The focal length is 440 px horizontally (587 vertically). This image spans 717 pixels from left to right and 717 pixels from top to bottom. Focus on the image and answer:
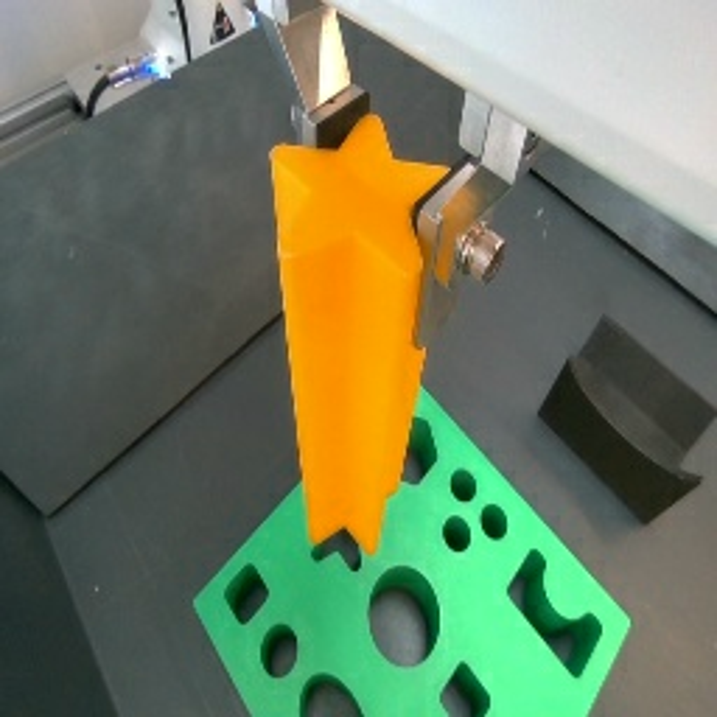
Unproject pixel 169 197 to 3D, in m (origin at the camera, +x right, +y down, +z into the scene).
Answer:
(-0.174, -0.119, 0.420)

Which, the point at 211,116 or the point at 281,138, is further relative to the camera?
the point at 281,138

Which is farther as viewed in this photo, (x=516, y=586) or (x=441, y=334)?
(x=441, y=334)

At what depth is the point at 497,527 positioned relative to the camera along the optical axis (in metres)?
0.37

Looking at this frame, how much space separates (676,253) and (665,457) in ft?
0.75

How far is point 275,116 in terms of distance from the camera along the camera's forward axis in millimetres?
466

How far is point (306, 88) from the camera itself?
131mm

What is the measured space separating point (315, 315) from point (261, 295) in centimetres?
36.2

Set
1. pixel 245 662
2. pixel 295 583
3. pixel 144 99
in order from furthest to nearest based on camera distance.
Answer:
pixel 144 99, pixel 295 583, pixel 245 662

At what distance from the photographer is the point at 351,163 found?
0.13 metres

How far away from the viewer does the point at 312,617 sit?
12.48 inches

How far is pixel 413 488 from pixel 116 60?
771 millimetres

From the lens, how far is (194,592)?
370 mm

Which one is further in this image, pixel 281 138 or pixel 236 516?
pixel 281 138

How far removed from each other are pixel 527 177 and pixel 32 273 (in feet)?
1.91

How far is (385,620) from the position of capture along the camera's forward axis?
35.9cm

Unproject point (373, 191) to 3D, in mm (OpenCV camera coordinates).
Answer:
(7, -37, 126)

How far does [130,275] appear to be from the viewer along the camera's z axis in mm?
408

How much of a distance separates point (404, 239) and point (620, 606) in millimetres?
374

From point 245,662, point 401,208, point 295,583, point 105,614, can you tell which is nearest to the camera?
point 401,208

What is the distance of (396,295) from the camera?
0.12 meters

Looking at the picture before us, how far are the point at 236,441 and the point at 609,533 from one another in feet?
1.16

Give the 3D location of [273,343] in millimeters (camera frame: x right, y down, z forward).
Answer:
(-84, -15, 480)
